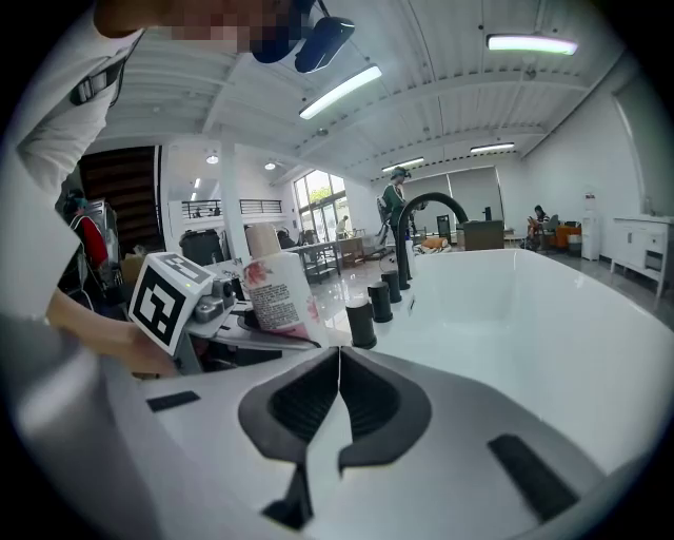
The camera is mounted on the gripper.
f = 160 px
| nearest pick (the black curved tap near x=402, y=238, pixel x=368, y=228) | The black curved tap near x=402, y=238. |
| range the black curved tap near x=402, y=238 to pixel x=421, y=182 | 5.96m. |
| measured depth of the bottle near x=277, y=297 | 0.14m. |
